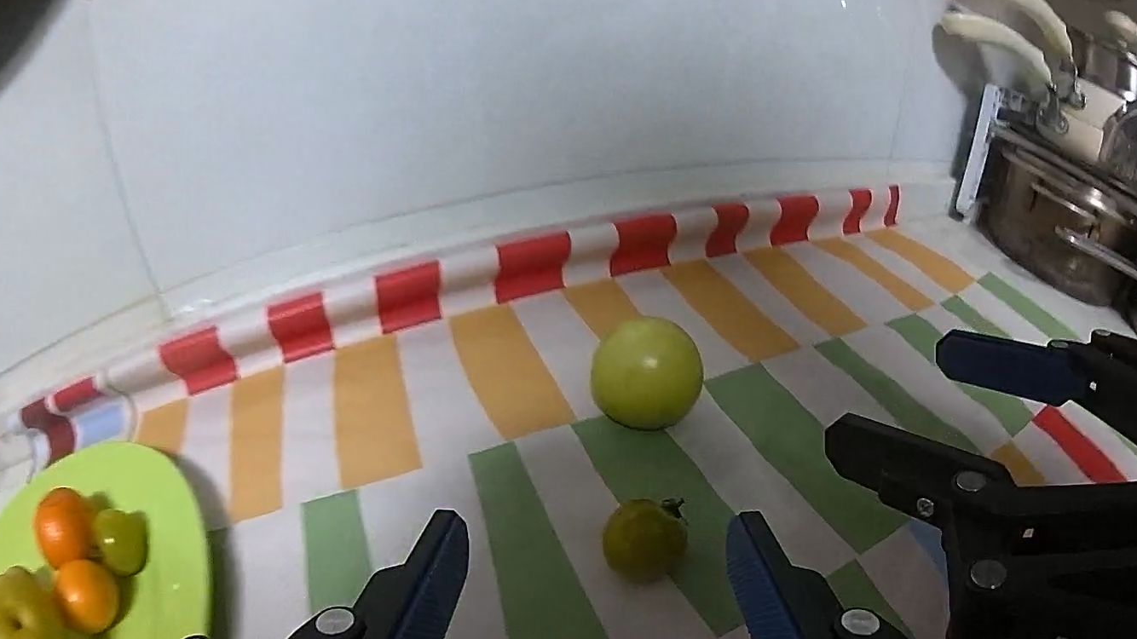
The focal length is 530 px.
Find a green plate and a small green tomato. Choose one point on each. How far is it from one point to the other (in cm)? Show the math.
Green plate: pixel (169, 489), depth ≈ 17.4 cm
Small green tomato: pixel (643, 538), depth ≈ 16.8 cm
Difference across the image ≈ 20.7 cm
Depth difference = 17.4 − 16.8 = 0.6 cm
Distance = √(difference across the image² + depth difference²) = √(20.7² + 0.6²) = 20.7 cm
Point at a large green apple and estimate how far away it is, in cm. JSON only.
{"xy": [646, 371], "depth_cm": 21.6}
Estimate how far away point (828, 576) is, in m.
0.176
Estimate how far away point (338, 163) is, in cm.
23.8
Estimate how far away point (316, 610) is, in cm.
16.1
